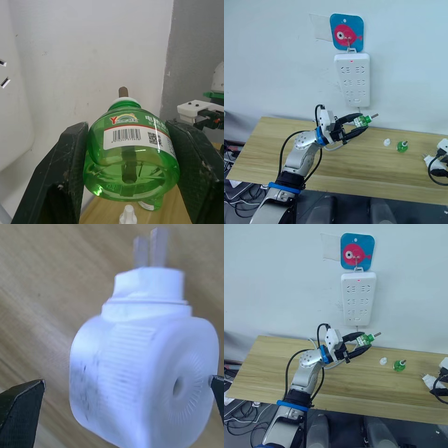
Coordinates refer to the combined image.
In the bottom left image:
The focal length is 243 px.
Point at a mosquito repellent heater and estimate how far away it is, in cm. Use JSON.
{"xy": [142, 385], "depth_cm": 8.0}
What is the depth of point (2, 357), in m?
0.15
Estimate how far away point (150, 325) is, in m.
0.09
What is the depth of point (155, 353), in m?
0.08
